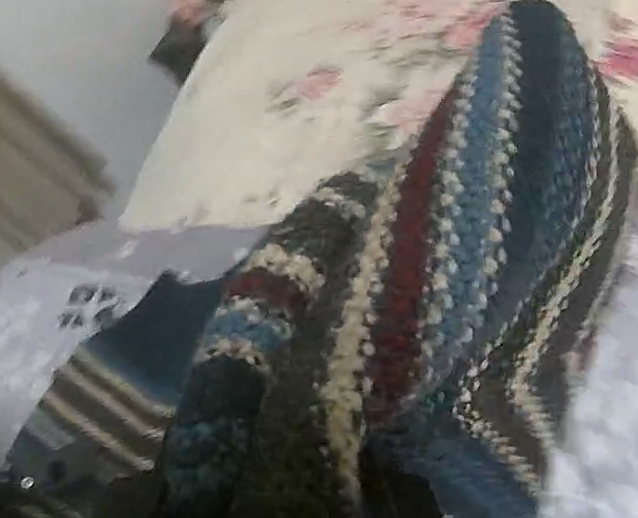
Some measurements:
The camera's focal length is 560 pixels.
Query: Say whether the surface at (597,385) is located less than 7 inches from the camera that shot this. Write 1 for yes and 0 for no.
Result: 0
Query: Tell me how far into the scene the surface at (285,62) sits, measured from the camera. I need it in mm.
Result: Estimated at 1000 millimetres.
